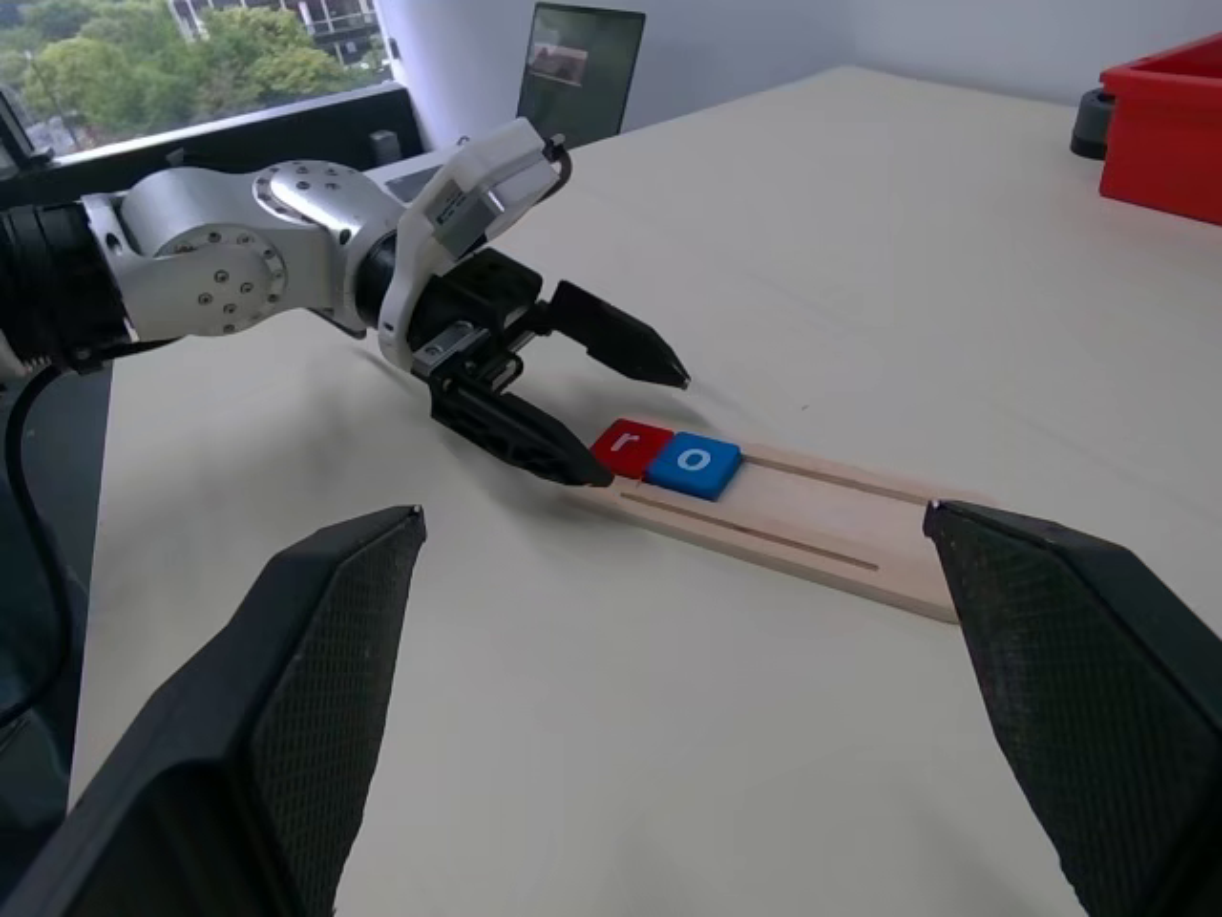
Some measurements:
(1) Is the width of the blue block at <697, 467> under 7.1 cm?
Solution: yes
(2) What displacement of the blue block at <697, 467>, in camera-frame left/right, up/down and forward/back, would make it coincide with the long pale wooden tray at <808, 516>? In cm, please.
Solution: right 4.1 cm, then down 1.9 cm, then back 2.2 cm
